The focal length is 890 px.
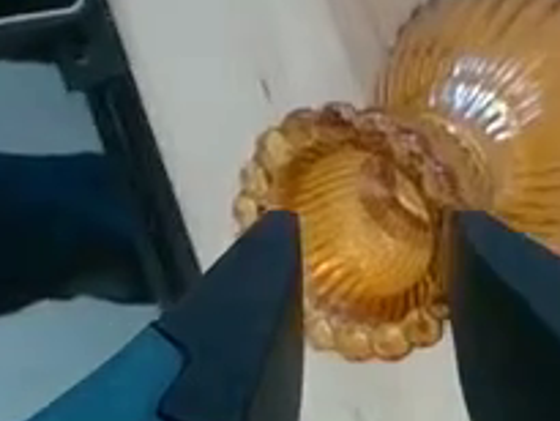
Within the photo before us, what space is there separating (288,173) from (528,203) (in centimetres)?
5.2

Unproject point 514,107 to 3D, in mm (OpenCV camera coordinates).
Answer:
(44, -19, 162)

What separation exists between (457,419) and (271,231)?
0.511 ft

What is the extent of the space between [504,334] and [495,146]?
76 mm

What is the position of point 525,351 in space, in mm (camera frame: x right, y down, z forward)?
(22, 13, 82)

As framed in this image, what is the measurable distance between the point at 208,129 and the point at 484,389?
6.71 inches

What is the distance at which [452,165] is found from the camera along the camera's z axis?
0.130 m

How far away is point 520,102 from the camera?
0.163 meters

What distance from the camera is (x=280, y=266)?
0.290ft

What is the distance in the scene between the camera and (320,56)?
0.229m

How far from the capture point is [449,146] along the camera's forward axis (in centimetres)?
13.3

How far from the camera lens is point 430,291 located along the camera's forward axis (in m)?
0.128

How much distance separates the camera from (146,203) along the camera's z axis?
0.272 m

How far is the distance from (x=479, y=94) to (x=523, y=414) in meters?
0.089

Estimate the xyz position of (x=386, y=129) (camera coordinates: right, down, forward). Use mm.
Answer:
(15, -12, 126)

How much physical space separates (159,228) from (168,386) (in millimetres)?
208

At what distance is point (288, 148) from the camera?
13.2 cm

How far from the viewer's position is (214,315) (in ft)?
0.254

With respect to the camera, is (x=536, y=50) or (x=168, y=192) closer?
(x=536, y=50)
